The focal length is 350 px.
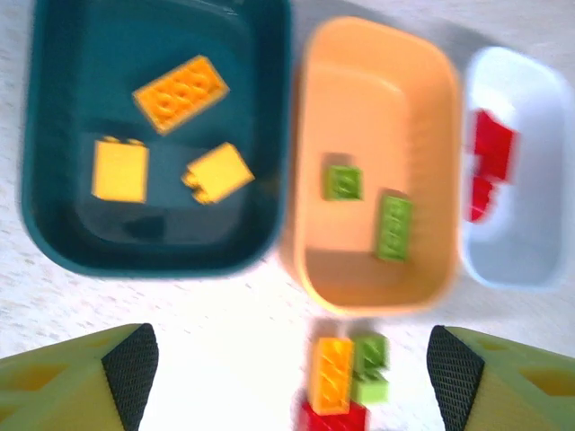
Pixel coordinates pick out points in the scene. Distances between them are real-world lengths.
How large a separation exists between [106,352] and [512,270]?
43.9cm

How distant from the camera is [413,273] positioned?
34.5 centimetres

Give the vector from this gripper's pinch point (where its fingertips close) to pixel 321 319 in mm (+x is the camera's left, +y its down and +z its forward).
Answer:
(-31, 66, 243)

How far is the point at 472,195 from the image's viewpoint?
39.0 centimetres

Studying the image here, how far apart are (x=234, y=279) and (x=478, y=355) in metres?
0.25

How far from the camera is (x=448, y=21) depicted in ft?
1.37

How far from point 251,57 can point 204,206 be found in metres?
0.14

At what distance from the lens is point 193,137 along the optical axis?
29.5cm

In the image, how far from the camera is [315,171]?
337mm

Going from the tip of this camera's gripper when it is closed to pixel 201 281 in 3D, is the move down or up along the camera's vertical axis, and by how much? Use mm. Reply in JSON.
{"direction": "down", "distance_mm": 22}

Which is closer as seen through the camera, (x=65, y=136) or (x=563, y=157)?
(x=65, y=136)

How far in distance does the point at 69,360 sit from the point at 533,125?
51.2 centimetres

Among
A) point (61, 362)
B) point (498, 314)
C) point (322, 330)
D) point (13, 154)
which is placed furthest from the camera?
point (498, 314)

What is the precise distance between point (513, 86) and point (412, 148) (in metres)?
0.16

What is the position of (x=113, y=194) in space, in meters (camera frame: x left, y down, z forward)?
(0.121, -0.014, 0.242)

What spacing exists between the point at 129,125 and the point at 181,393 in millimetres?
222

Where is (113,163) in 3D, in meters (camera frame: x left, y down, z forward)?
(0.121, -0.036, 0.242)

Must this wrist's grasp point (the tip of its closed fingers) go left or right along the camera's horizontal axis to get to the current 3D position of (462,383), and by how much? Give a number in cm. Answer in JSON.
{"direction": "right", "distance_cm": 3.8}

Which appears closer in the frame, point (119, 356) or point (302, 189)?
point (119, 356)

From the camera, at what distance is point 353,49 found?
0.32 meters

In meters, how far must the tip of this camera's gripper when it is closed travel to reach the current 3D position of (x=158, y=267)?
0.17

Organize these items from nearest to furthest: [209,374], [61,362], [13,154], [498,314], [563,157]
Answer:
[61,362], [13,154], [209,374], [563,157], [498,314]

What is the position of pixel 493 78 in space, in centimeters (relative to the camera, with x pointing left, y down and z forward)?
(-23.5, -15.5, 39.4)

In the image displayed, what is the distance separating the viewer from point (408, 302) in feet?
1.00

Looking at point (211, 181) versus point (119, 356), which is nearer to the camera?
point (119, 356)

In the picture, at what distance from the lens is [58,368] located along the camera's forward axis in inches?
2.67

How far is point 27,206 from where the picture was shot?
196 millimetres
